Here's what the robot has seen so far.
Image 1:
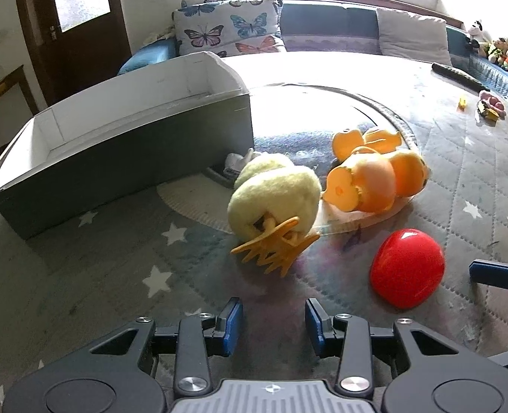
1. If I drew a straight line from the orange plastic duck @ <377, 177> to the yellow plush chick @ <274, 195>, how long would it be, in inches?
3.3 in
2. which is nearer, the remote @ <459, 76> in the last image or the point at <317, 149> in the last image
the point at <317, 149> in the last image
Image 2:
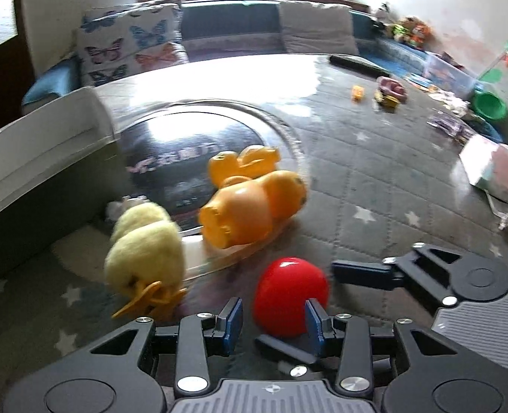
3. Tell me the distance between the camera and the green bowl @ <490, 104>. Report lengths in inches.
49.8 in
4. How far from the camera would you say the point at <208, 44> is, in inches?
63.4 in
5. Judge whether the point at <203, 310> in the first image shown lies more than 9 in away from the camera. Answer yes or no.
no
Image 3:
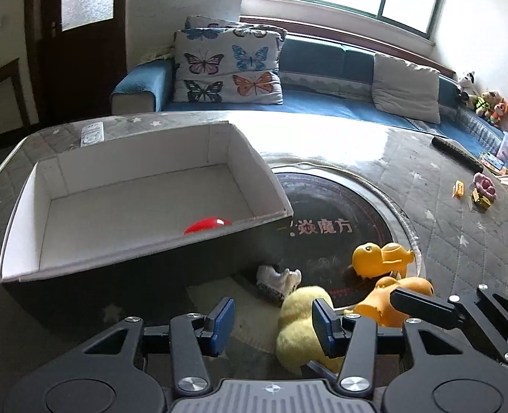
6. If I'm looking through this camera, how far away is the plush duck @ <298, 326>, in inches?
7.4 in
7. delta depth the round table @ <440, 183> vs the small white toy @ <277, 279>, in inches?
8.3 in
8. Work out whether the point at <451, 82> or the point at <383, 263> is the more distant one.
the point at <451, 82>
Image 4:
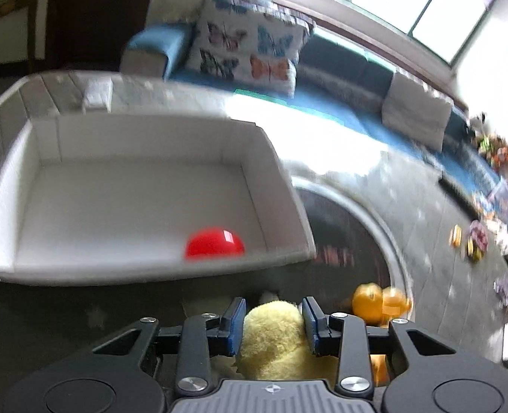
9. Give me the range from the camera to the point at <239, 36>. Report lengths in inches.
51.0 in
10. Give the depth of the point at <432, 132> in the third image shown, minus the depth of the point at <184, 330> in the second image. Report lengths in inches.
58.7 in
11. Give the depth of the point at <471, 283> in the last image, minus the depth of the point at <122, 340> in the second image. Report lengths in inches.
11.9 in
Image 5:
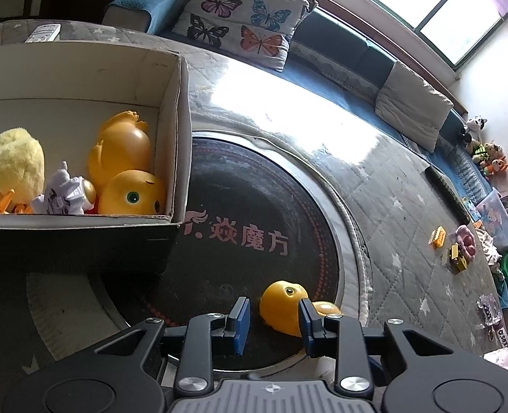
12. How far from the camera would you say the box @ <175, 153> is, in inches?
6.3 in
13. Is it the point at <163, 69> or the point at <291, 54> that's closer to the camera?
the point at <163, 69>
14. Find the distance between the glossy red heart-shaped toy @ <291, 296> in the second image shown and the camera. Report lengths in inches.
6.8 in
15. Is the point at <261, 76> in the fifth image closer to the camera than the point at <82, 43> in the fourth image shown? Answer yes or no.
yes
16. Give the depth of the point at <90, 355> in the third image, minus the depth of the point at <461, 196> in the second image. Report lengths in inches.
-9.1 in
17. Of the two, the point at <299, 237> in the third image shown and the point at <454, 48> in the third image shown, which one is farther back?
the point at <454, 48> in the third image shown
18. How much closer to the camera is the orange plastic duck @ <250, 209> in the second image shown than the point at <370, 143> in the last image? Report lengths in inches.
10.3 in
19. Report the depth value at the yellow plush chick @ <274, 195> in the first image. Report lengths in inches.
6.2 in
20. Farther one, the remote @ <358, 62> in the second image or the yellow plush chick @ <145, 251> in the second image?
the remote
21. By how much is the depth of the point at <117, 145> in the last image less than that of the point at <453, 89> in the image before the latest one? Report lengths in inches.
79.7 in
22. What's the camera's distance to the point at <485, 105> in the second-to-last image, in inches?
70.2 in
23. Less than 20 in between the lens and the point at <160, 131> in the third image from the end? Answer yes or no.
yes
